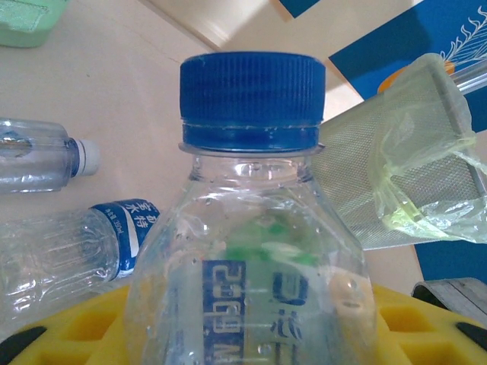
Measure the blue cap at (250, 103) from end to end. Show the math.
Actual span ≈ 3.7 cm
Edge pixels: (179, 103), (323, 103)
Span in the image = 323 - 179 = 144 px
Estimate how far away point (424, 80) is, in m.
0.355
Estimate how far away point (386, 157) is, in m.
0.372
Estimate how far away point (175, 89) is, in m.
0.414
